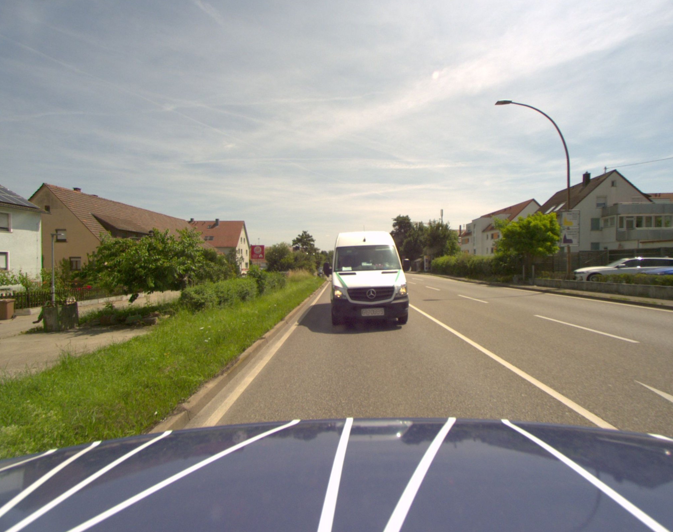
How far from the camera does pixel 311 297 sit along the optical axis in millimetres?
14884

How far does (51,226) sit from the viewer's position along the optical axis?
31045 mm

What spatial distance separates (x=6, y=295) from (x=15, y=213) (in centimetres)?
813

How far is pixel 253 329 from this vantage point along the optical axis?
23.6 feet

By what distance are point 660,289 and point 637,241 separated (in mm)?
27198

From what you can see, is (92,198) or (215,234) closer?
(92,198)

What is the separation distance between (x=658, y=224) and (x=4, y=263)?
199 feet

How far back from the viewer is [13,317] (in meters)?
14.9

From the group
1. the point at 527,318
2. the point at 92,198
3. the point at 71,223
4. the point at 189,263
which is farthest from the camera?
the point at 92,198

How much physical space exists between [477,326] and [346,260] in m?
3.85

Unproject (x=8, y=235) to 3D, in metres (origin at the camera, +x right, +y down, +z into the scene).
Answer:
(-23.39, -2.14, 22.80)

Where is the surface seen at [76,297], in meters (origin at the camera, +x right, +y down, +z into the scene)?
(-15.05, 1.83, 18.34)

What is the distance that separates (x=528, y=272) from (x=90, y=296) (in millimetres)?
27724

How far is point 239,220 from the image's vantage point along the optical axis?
68.6 metres

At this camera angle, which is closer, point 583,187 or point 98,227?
point 98,227

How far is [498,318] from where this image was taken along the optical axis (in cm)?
854

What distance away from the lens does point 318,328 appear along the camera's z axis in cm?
810

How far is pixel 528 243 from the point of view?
18149 mm

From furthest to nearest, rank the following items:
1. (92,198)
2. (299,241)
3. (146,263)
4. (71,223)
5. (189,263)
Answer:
1. (299,241)
2. (92,198)
3. (71,223)
4. (189,263)
5. (146,263)

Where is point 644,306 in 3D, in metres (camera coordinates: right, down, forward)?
(9.87, 1.29, 9.20)

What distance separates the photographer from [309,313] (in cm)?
1077

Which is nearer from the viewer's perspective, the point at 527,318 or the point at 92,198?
the point at 527,318

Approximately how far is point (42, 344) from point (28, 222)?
21200 millimetres
